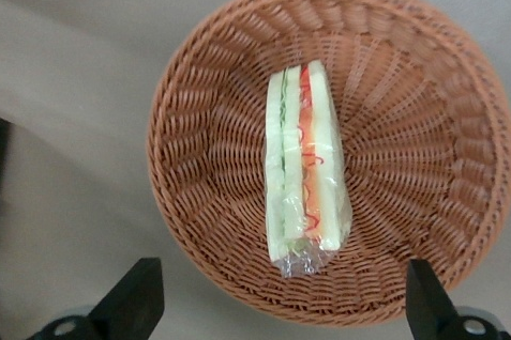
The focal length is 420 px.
| the basket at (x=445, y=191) distance from lens (metres) | 0.364 |
| the basket horizontal side vs hand | right |
